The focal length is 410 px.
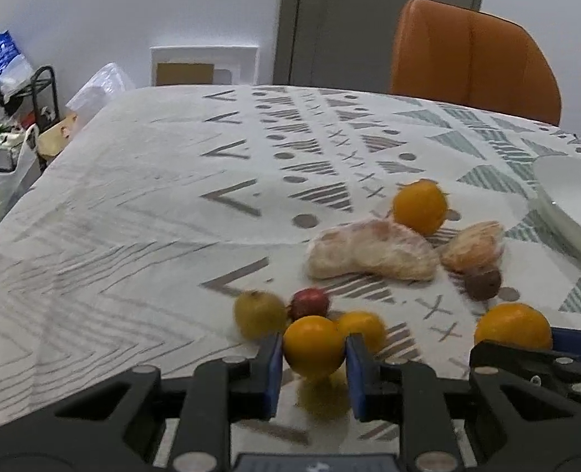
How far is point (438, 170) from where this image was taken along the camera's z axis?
39.0cm

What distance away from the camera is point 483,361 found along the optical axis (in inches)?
6.50

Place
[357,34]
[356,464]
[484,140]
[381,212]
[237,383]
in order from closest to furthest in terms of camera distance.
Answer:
[356,464], [237,383], [381,212], [484,140], [357,34]

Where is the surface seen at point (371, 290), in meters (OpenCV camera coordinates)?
(0.050, 0.034, 0.252)

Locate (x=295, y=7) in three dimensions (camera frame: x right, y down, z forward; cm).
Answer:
(0.9, -96.2, 155.0)

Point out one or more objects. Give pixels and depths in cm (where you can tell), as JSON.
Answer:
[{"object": "worktop", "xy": [111, 230], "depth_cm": 27.1}, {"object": "green-yellow fruit", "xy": [259, 314], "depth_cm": 20.5}, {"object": "yellowish fruit", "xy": [315, 348], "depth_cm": 14.6}, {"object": "dark plum", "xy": [483, 284], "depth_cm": 24.4}, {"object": "mandarin", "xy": [361, 330]}, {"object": "orange chair", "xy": [474, 61], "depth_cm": 82.9}]

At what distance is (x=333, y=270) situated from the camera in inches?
10.07

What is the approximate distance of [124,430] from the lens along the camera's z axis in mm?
66

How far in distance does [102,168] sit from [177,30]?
1498 millimetres

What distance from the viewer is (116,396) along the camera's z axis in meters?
0.085

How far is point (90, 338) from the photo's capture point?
199 mm

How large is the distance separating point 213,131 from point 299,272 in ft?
0.728

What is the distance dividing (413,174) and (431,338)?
191 mm

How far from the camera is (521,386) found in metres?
0.081

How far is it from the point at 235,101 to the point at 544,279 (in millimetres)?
403

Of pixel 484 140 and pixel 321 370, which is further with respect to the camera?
pixel 484 140

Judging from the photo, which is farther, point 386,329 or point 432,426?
point 386,329

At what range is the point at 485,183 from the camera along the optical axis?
378 mm
